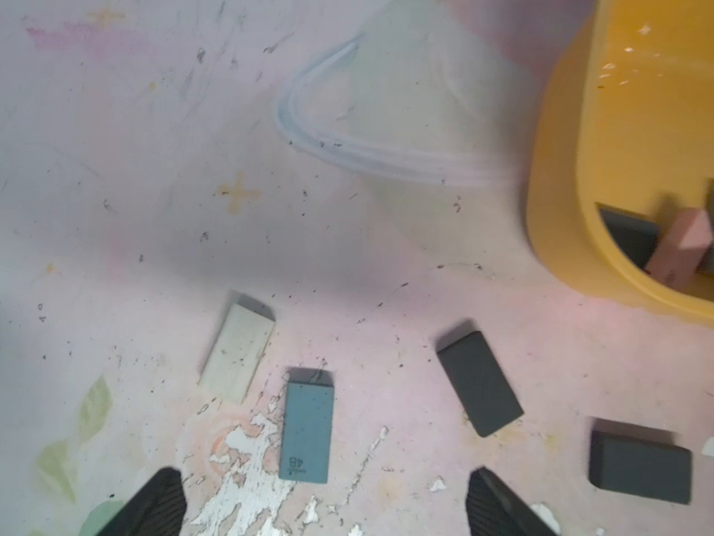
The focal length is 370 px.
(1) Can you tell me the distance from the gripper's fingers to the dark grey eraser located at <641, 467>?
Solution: My estimate: 0.187 meters.
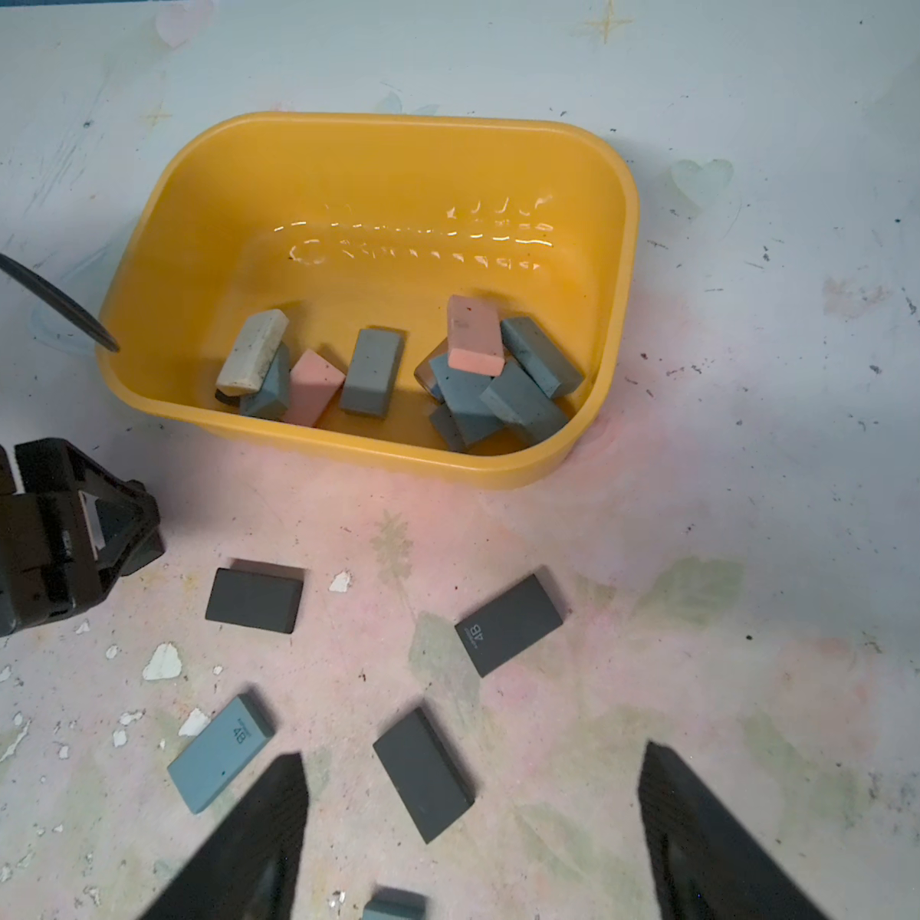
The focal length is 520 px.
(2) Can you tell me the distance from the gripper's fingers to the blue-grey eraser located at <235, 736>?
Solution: My estimate: 0.192 meters.
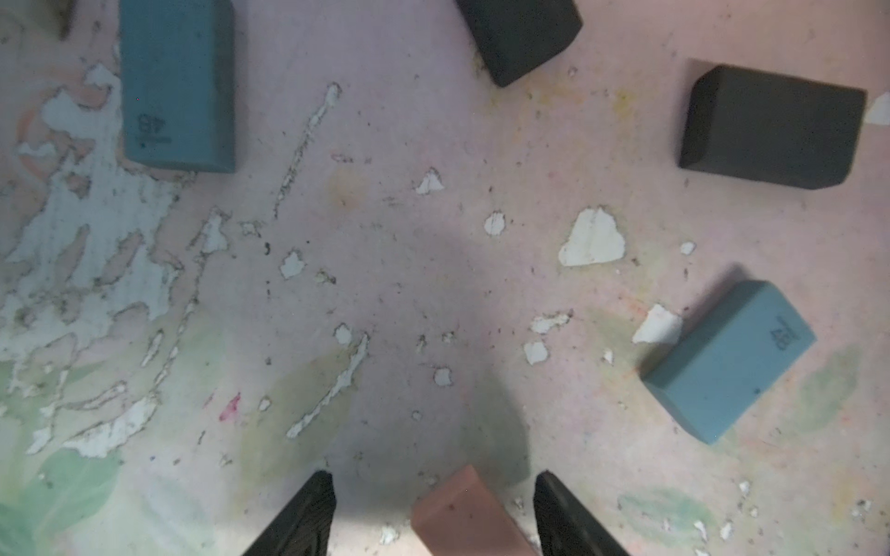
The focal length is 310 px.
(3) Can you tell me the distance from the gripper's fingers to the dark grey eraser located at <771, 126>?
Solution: My estimate: 0.133 meters.
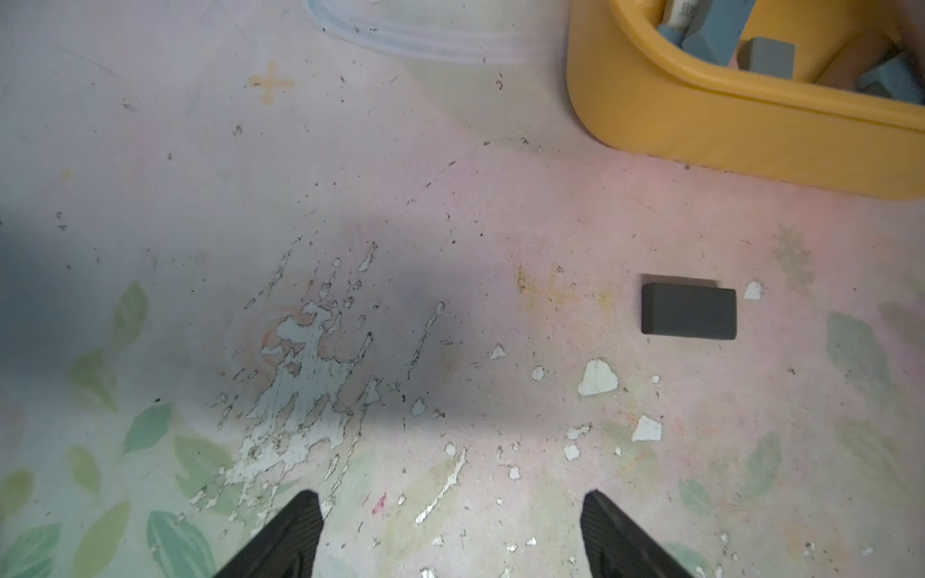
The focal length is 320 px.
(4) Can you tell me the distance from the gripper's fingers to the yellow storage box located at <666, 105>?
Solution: My estimate: 0.158 meters.
